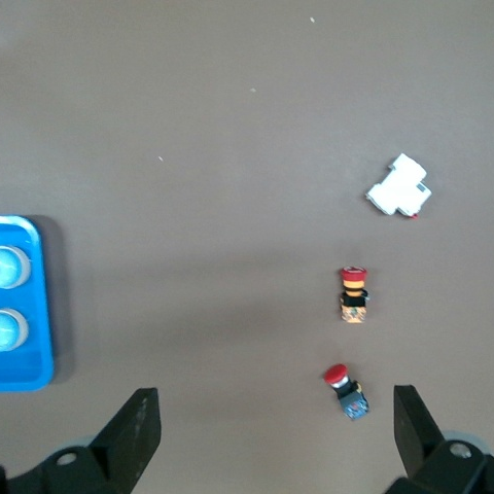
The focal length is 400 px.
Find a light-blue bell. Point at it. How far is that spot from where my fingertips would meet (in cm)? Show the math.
Where the fingertips would meet: at (276, 393), depth ~ 16.4 cm
Light-blue bell: at (4, 267), depth ~ 56.3 cm
Ahead = object depth - fingertip depth = 56.3 - 16.4 = 39.9 cm
Right of the fingertips ~ -41.5 cm
Down from the fingertips ~ -3.3 cm
Straight-line distance = sqrt(ahead**2 + right**2 + down**2) = sqrt(39.9**2 + (-41.5)**2 + (-3.3)**2) = 57.7 cm
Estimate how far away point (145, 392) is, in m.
0.143
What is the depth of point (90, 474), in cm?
9.6
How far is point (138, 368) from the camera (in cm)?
61.9
